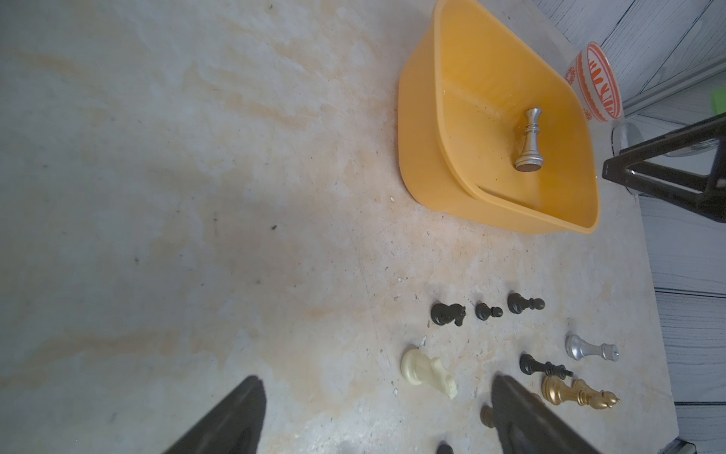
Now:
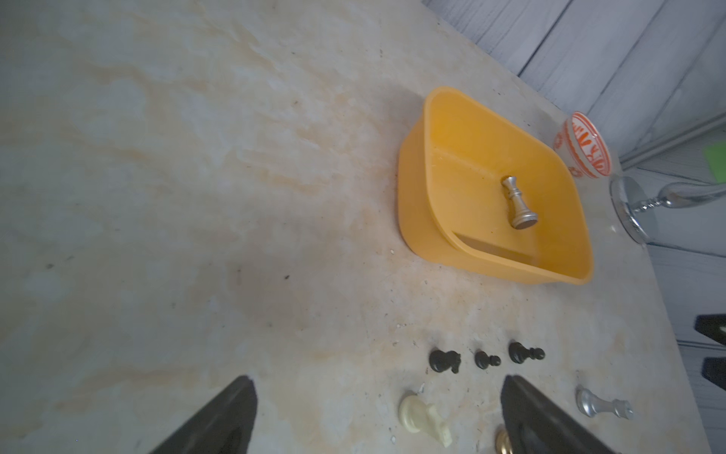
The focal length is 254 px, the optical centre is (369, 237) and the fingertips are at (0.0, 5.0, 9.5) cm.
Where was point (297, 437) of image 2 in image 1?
[297, 397]
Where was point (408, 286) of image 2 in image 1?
[409, 237]
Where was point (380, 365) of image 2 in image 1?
[381, 320]
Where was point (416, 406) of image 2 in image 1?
[420, 360]
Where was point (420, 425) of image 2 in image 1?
[423, 378]
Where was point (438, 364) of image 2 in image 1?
[440, 317]
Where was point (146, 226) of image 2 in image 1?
[87, 162]
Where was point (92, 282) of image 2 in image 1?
[23, 234]
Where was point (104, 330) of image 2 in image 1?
[52, 292]
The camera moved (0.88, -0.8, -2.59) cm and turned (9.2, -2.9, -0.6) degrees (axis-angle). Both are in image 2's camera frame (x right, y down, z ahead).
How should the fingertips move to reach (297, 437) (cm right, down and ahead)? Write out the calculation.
Match in image 1: (297, 397)
Lens distortion: small, but non-square pixels can throw off triangulation
Estimated depth ≈ 16.5 cm
Right of the camera ≈ -4.7 cm
Down from the camera ≈ 12.2 cm
Offset = (right, down, depth) - fingertips = (-4.7, 12.2, 16.5) - (0.0, 5.0, 9.5) = (-4.7, 7.2, 7.0) cm
If I closed now, would that point be between the fingertips? no
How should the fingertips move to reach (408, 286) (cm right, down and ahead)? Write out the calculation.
Match in image 1: (409, 237)
Lens distortion: small
Without the rotation = (409, 237) rotated by (-9.2, 2.9, 0.6) degrees = (423, 279)
Parallax in x = 423 - 408 = 15 px
Pixels from centre = 423 - 369 = 54 px
Depth = (focal length * move right - pixels from centre * move ahead) / parallax = (254 * 0.88 - 54 * (-2.59)) / 15 = (223.52 - (-139.86)) / 15 = 363.38 / 15 = 24.2 cm
Right of the camera ≈ 3.7 cm
Down from the camera ≈ 4.4 cm
Offset = (right, down, depth) - fingertips = (3.7, 4.4, 24.2) - (0.0, 5.0, 9.5) = (3.7, -0.6, 14.7) cm
If I closed now, would that point be between the fingertips? no
